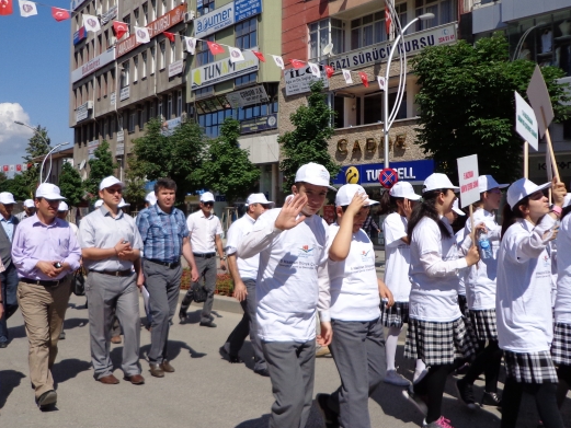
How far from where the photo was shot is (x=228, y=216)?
31657 millimetres

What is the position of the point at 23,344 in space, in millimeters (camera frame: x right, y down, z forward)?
(-3383, 1681, 9209)

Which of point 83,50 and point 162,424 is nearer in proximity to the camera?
point 162,424

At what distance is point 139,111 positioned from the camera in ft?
165

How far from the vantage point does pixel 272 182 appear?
113 ft

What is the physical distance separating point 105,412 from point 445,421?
2801mm

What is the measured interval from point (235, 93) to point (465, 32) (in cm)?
1550

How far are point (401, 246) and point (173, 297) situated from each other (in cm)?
269

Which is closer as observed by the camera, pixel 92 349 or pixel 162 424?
pixel 162 424

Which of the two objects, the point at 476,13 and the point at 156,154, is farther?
the point at 156,154

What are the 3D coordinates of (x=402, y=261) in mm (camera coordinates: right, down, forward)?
(1141, 456, 6753)

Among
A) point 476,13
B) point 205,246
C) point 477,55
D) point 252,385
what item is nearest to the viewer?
point 252,385

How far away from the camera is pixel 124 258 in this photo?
6.82m

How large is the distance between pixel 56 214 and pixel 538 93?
15.1ft

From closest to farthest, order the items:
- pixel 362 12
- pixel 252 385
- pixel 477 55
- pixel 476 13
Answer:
pixel 252 385 → pixel 477 55 → pixel 476 13 → pixel 362 12

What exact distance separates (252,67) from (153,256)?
27.4 m

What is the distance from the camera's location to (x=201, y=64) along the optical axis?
39477 mm

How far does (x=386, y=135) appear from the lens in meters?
19.0

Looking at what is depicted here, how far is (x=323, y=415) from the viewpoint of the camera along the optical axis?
5.02 meters

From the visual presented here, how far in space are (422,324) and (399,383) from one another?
63.5 inches

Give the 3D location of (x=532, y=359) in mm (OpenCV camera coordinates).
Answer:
(1550, 915, 4363)

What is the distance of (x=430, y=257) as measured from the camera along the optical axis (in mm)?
5045

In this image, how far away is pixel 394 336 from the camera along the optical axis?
22.0ft
